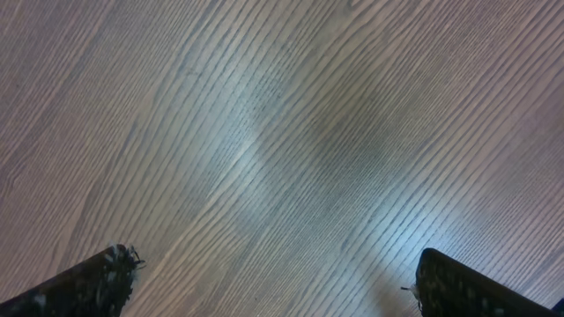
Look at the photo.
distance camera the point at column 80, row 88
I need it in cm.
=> about 32.6 cm
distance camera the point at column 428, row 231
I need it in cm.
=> about 34.5 cm
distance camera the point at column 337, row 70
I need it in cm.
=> about 31.6 cm
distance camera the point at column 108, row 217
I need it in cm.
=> about 35.2 cm
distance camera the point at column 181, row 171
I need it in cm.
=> about 34.0 cm
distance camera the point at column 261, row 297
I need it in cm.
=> about 36.5 cm
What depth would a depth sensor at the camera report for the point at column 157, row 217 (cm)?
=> about 35.0 cm
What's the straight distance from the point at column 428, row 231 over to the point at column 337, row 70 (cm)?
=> about 22.2 cm
